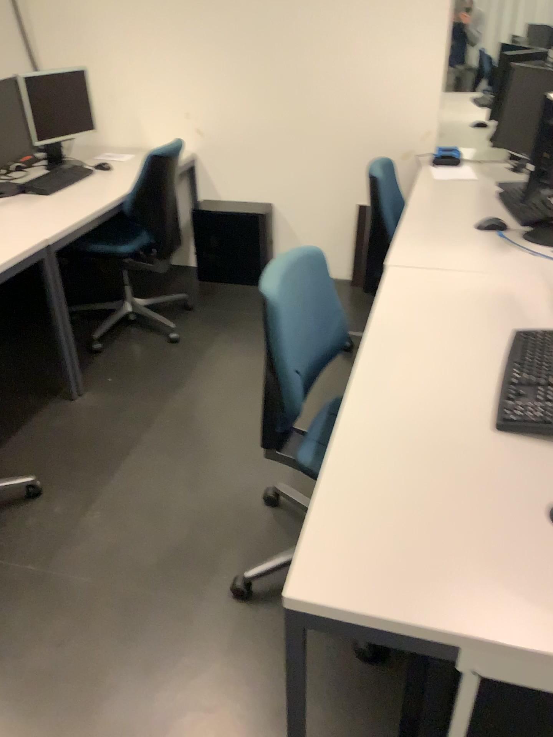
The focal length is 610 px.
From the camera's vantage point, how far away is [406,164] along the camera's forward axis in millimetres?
3414

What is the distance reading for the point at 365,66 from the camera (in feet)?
10.7

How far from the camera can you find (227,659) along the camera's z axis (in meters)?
1.64

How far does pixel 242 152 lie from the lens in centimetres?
367

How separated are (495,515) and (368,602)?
30 centimetres

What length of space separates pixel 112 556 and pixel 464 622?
136 centimetres

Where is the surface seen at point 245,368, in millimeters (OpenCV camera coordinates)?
(-148, 39, 2986)

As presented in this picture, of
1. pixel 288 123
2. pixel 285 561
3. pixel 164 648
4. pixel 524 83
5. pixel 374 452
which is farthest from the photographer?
pixel 288 123

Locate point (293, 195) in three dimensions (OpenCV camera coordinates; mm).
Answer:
(112, -997, 3715)

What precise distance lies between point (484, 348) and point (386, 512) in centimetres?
70

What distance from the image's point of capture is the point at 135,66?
359cm

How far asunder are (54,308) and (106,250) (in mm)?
583

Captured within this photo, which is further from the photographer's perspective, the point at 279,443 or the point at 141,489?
the point at 141,489

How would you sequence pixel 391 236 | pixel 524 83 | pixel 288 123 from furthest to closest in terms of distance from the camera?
1. pixel 288 123
2. pixel 524 83
3. pixel 391 236

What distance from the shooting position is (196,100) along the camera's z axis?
359 cm

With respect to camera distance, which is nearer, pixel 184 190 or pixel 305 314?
pixel 305 314

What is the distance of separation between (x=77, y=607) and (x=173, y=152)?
8.33 feet

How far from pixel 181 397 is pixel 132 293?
4.23 feet

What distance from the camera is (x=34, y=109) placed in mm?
3174

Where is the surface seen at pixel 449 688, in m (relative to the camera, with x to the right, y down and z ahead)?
(0.29, 0.54, 1.01)

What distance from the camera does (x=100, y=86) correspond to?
12.1ft

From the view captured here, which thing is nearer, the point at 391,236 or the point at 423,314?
the point at 423,314

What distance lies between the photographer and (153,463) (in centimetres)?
236
